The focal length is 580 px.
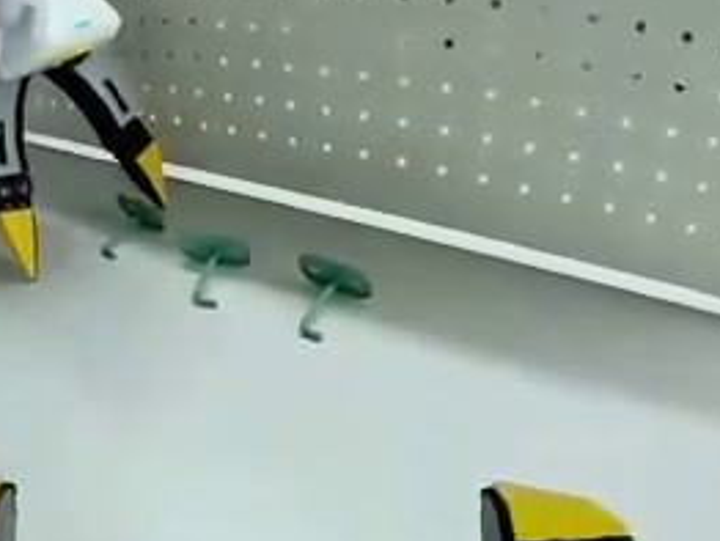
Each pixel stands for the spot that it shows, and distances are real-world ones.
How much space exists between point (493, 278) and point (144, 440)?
21.5 centimetres

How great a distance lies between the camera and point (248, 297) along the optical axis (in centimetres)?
32.4

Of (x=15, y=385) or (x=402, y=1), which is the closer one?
(x=15, y=385)

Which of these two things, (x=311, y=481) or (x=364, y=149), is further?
(x=364, y=149)

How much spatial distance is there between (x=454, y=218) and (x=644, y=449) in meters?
0.184

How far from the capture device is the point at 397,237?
378 mm

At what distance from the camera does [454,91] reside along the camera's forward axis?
1.037 feet

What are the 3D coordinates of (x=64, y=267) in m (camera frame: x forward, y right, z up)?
(0.339, -0.188, -0.001)

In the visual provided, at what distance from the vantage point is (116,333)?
0.961 ft

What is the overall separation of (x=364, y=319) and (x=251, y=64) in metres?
0.184

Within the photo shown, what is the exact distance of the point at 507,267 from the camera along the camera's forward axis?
352mm

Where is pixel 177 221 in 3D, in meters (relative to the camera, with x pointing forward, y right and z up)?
(0.390, -0.127, 0.034)

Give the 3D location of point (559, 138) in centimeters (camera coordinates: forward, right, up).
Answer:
(30.5, 11.3, 7.0)

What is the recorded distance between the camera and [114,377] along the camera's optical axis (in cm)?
26.7

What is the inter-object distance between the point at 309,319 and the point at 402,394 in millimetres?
68

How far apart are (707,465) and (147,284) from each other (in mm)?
322

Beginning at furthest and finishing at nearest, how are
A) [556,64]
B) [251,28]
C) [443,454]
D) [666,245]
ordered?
[251,28] → [666,245] → [556,64] → [443,454]

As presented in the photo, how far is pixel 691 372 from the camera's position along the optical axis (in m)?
0.276

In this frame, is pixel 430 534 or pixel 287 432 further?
pixel 287 432

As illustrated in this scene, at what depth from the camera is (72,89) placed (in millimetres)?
334

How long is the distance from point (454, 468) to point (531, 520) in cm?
14.1

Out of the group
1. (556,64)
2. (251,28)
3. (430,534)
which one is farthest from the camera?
(251,28)

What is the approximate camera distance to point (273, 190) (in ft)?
1.352
